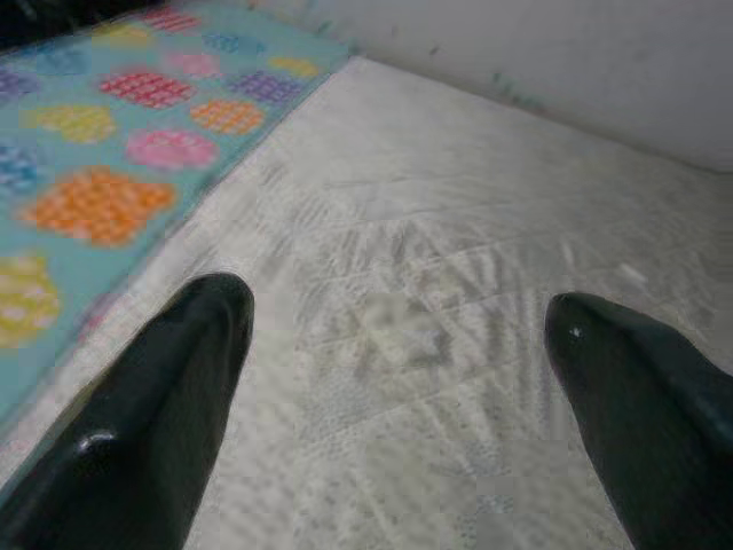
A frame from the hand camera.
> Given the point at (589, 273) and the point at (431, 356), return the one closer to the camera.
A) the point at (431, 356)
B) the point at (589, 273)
A
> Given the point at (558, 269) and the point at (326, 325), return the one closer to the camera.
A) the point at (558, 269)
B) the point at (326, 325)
B
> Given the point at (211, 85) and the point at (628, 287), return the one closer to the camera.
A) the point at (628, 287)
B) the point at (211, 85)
A
